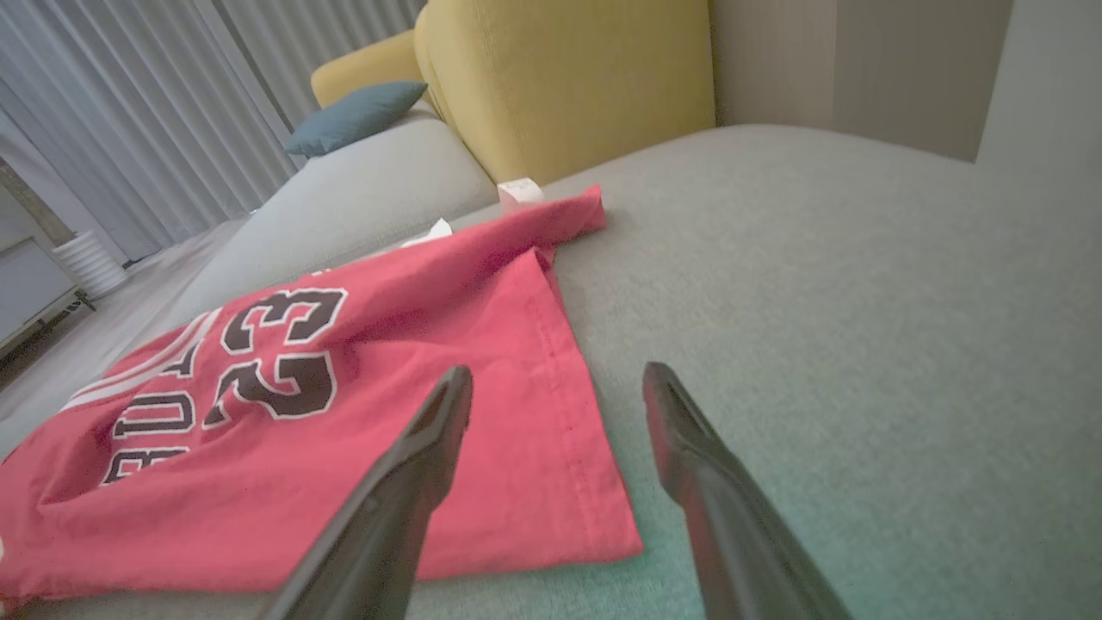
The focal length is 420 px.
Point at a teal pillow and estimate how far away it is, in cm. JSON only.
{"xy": [373, 106], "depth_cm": 151.4}
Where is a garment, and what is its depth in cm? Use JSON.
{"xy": [177, 485], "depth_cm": 18.8}
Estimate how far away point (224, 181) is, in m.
3.174
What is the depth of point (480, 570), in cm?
14.7
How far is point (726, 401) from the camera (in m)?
0.174
